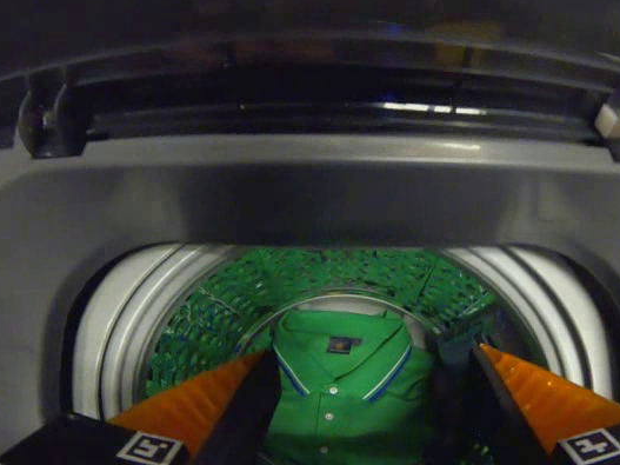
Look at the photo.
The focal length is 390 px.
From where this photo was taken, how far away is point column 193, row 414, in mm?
Relative to the camera, point column 193, row 414 sits at a depth of 105 millimetres.
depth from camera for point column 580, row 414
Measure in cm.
Point column 580, row 414 is at a depth of 8.1 centimetres.
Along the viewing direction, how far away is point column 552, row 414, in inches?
Seen from the camera, point column 552, row 414 lies at a depth of 3.4 inches.
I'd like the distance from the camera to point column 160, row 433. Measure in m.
The distance between the lens and point column 160, row 433 is 0.091 metres.
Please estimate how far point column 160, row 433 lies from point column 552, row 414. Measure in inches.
A straight line from point column 160, row 433 to point column 552, row 414 would be 4.5 inches long.
